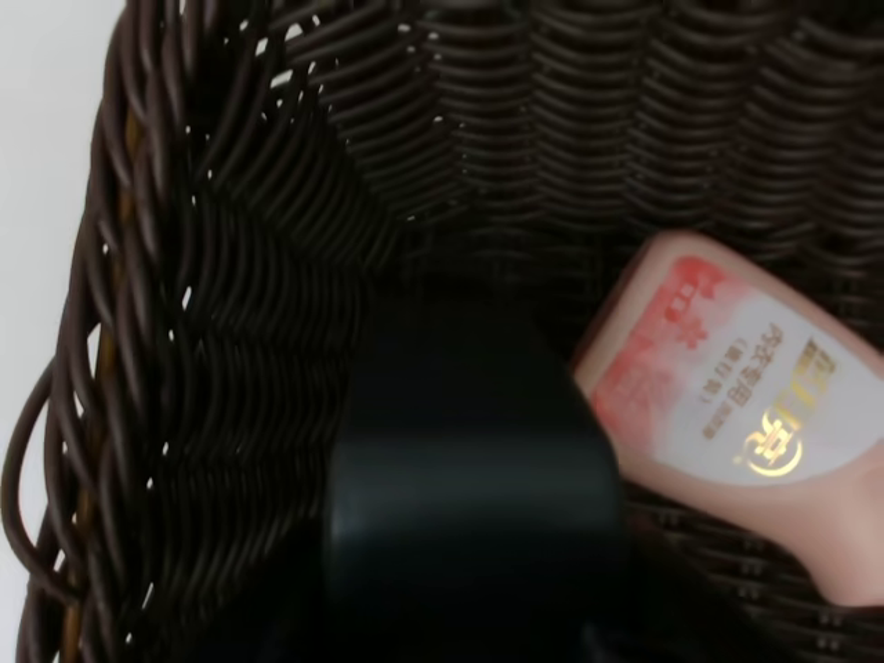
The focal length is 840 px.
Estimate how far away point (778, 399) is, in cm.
18.1
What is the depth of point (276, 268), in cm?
17.6
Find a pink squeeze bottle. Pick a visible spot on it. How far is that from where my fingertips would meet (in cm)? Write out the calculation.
Where the fingertips would meet: at (472, 539), depth ≈ 12.4 cm
Pink squeeze bottle: at (753, 415), depth ≈ 18.2 cm
Ahead = object depth - fingertip depth = 18.2 - 12.4 = 5.8 cm
Right of the fingertips ≈ 6.2 cm
Down from the fingertips ≈ -1.3 cm
Distance = √(ahead² + right² + down²) = √(5.8² + 6.2² + (-1.3)²) = 8.6 cm
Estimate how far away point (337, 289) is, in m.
0.207
